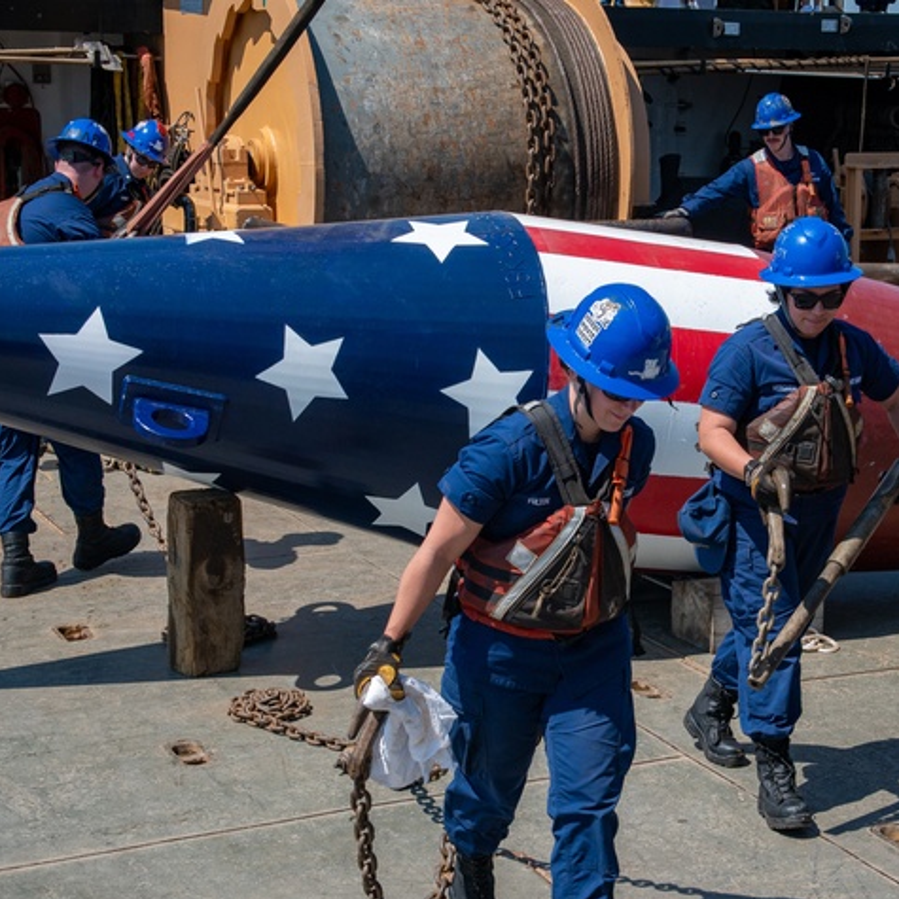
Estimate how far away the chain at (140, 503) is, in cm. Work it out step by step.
Endpoints: (107, 458), (166, 551)
Real size ≈ 43.9 cm
Size in pixels = √((166 - 107)² + (551 - 458)²) = 110 px
Focal length ≈ 1820 px
Distance = focal length · real size / size in pixels = 1820 · 43.9 / 110 = 726.3 cm
